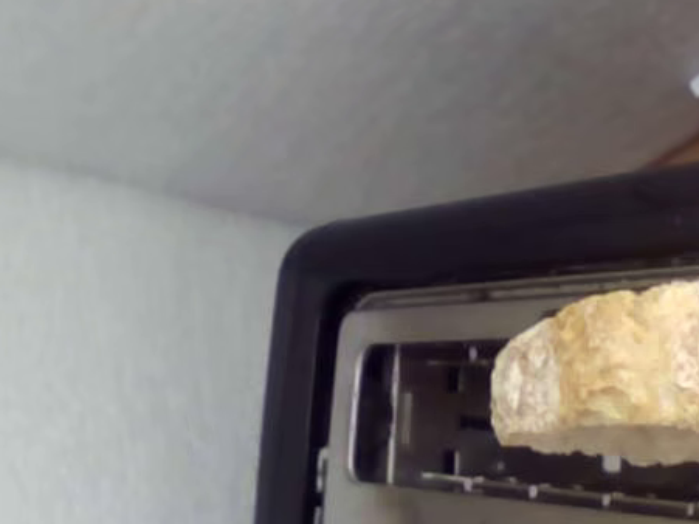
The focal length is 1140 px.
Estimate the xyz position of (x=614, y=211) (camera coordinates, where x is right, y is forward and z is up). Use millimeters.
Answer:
(89, 391, 17)

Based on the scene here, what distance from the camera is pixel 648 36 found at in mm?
600

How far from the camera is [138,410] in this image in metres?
0.587

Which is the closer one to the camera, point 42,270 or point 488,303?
point 488,303

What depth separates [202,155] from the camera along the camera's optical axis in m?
0.631

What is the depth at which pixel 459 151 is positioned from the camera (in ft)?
2.182

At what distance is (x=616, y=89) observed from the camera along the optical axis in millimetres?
633

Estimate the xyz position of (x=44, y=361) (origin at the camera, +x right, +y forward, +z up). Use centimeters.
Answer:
(-15.0, 56.9, -4.9)

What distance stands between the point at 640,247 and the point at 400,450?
138mm

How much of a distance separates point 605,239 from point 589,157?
30.5 centimetres

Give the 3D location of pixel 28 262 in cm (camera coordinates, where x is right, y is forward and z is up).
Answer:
(-16.2, 58.8, 0.0)

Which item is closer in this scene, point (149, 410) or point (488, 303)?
point (488, 303)

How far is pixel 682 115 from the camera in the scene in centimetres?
66.4

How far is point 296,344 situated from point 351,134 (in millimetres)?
165

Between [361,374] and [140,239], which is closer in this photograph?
[361,374]

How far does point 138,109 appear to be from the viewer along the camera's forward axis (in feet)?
1.934

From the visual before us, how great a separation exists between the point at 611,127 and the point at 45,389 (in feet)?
1.128

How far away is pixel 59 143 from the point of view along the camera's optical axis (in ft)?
1.980

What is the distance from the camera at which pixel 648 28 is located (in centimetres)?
59.4

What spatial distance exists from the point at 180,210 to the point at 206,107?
8.5cm

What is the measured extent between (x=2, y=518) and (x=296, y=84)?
253 millimetres
